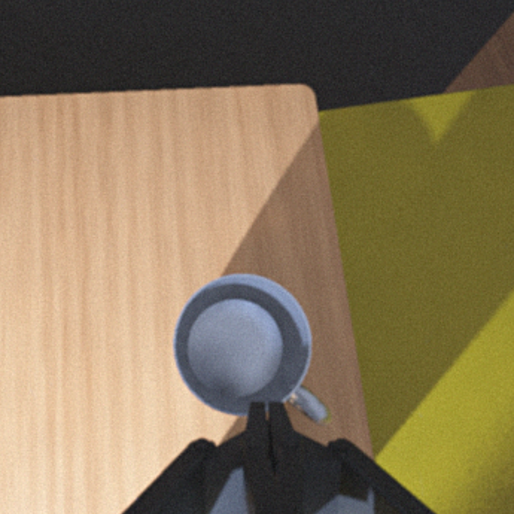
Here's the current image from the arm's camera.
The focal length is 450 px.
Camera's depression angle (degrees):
75
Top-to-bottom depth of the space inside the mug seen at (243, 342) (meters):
0.058
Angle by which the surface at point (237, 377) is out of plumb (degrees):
90
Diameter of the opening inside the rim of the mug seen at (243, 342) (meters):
0.068
